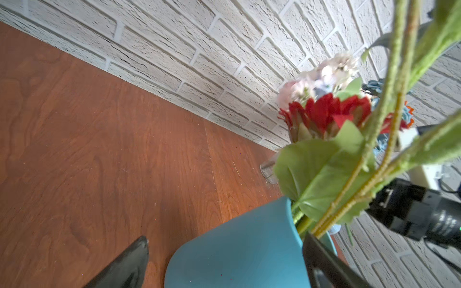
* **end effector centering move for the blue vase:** right 1 inch and down 2 inches
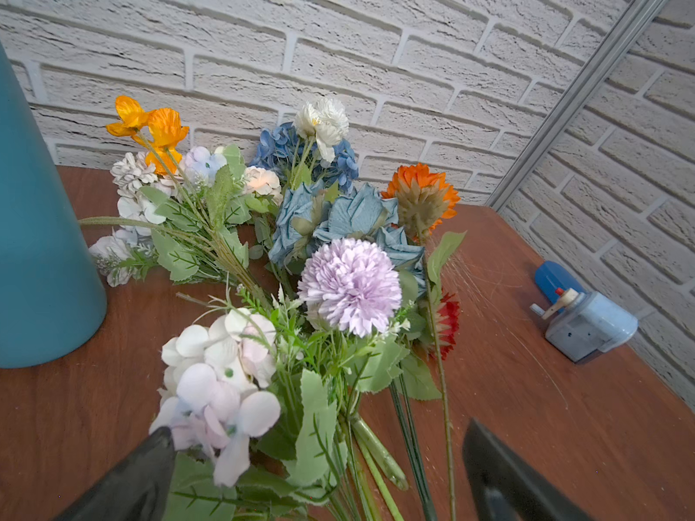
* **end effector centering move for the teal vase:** left 8 inches and up 0 inches
